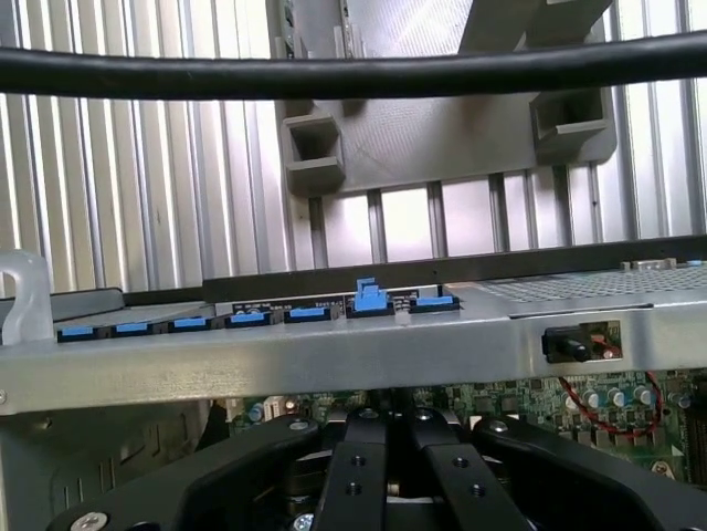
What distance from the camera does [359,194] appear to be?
0.289 meters

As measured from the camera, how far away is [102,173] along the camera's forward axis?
311 mm

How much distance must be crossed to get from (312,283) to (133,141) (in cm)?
16.8

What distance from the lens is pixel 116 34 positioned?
0.306 metres

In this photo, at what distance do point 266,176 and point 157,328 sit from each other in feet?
0.567

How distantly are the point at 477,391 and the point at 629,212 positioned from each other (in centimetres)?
14.8

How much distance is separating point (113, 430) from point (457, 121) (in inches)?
9.96

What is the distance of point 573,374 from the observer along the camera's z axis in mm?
113

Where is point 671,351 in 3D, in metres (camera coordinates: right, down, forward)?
(0.081, 0.020, 0.109)

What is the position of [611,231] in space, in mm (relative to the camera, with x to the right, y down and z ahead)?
(164, -25, 273)

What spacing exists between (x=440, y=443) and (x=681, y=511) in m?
0.044

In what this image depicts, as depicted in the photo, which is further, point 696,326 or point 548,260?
point 548,260

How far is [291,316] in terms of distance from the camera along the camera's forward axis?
0.141 m

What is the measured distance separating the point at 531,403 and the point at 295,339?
0.644 ft

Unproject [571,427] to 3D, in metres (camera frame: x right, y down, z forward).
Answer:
(0.130, 0.093, 0.257)

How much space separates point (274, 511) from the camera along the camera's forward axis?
4.01 inches

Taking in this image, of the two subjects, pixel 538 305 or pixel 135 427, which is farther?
pixel 135 427

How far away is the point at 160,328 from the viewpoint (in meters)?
0.146

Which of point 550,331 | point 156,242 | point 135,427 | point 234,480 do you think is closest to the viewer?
point 234,480

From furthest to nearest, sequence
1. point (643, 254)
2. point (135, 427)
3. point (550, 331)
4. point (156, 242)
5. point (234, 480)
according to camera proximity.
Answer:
point (156, 242), point (643, 254), point (135, 427), point (550, 331), point (234, 480)

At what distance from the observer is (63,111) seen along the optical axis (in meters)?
0.313

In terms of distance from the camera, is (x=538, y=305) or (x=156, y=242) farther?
(x=156, y=242)

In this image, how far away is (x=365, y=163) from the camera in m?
0.284
